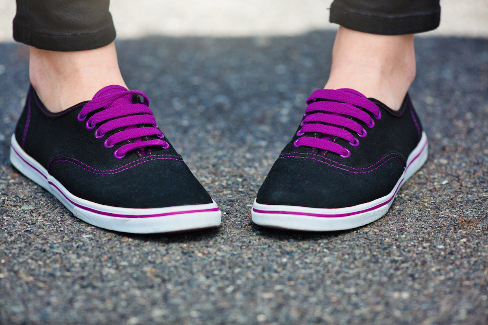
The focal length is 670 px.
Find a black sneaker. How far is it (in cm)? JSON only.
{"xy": [111, 164], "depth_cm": 67.4}
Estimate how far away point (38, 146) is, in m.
0.740
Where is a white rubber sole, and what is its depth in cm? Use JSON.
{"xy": [118, 213], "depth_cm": 64.8}
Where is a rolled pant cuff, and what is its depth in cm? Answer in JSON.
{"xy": [64, 39], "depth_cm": 69.9}
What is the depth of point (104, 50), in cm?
72.9
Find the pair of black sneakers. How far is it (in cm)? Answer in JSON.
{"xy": [171, 199], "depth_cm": 63.2}
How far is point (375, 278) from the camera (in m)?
0.598
